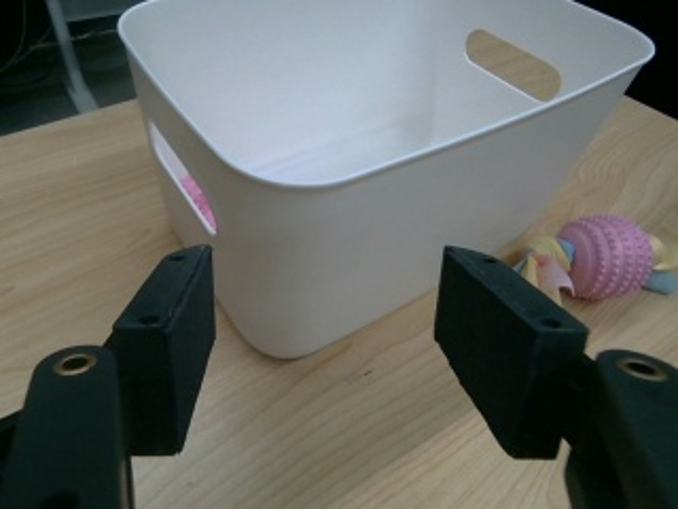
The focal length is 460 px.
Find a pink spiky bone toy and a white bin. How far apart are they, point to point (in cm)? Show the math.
Pink spiky bone toy: at (604, 259), depth ≈ 28.1 cm
White bin: at (367, 153), depth ≈ 40.3 cm
Gap across the image ≈ 15.4 cm
Depth gap = 40.3 - 28.1 = 12.2 cm
Total distance = sqrt(gap across the image^2 + depth gap^2) = sqrt(15.4^2 + 12.2^2) = 19.6 cm
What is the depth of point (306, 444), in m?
0.248
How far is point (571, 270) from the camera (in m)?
0.297
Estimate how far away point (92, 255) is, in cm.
32.1
